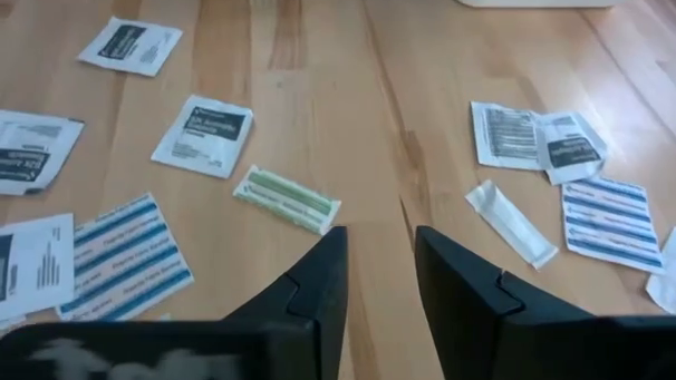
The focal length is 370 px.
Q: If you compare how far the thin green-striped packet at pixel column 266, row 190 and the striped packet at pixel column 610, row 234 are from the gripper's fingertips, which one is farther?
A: the striped packet
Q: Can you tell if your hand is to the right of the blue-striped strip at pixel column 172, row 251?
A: yes
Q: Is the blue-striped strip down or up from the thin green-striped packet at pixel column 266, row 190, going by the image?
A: down
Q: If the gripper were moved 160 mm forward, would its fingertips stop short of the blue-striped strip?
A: no
